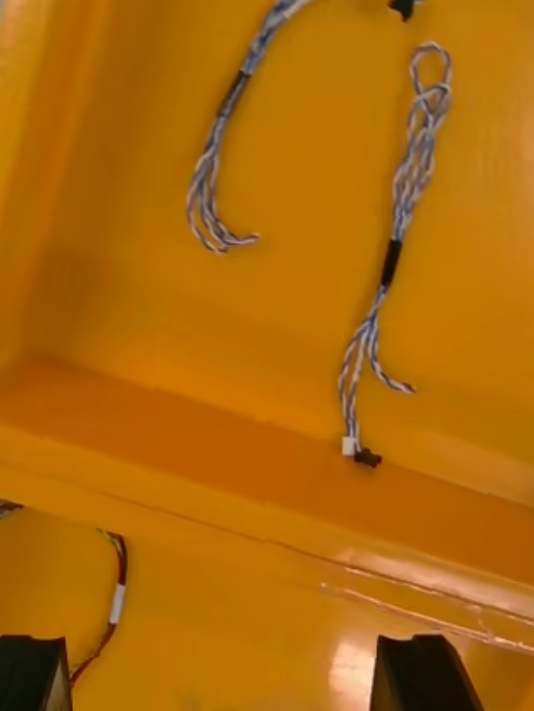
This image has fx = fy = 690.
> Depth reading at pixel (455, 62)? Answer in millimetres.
about 275 mm
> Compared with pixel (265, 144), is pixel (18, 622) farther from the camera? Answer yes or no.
yes
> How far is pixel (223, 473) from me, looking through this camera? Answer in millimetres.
about 273 mm
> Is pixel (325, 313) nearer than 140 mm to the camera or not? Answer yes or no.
no
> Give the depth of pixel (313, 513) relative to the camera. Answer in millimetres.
about 270 mm
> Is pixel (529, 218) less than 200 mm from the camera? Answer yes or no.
no
